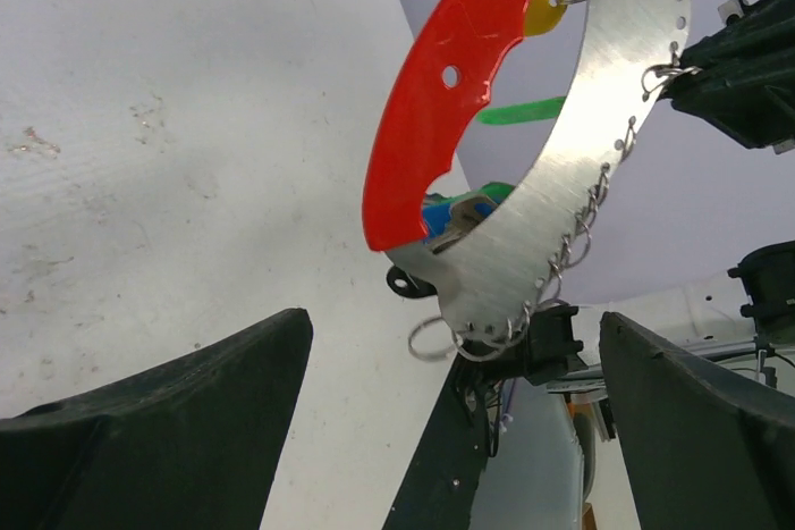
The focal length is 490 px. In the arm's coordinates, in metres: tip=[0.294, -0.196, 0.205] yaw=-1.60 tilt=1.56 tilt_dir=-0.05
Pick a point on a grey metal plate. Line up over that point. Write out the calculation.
Grey metal plate: at (484, 275)
Going straight down, the gripper lands at: (52, 411)
Error right in the image: about 0.015 m
Error up in the image: about 0.025 m
Image right, in the arm's axes = (cos(yaw), sin(yaw)) = (cos(-1.60), sin(-1.60)) = (-0.029, -1.000)
Image up, in the arm's axes = (-sin(yaw), cos(yaw)) = (1.000, -0.029)
Move = error right * image right + error up * image up = 0.015 * (-0.029, -1.000) + 0.025 * (1.000, -0.029) = (0.025, -0.016) m
New position = tip + move = (0.294, -0.196) + (0.025, -0.016) = (0.319, -0.212) m
Length of the move = sqrt(0.025^2 + (-0.016)^2) = 0.030 m
Lined up before moving (within 0.02 m)? 0.030 >= 0.02, so no
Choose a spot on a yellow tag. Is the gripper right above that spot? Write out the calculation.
Yellow tag: at (548, 8)
Going straight down, the gripper lands at: (52, 411)
Error right in the image: about -0.040 m (measured in the arm's xy plane; from this camera angle, the point appears right of the landing spot)
Error up in the image: about 0.077 m
Image right, in the arm's axes = (cos(yaw), sin(yaw)) = (cos(-1.60), sin(-1.60)) = (-0.029, -1.000)
Image up, in the arm's axes = (-sin(yaw), cos(yaw)) = (1.000, -0.029)
Move = error right * image right + error up * image up = -0.040 * (-0.029, -1.000) + 0.077 * (1.000, -0.029) = (0.078, 0.038) m
New position = tip + move = (0.294, -0.196) + (0.078, 0.038) = (0.372, -0.158) m
Length of the move = sqrt(0.078^2 + 0.038^2) = 0.087 m
Lined up (within 0.02 m)? 0.087 >= 0.02, so no
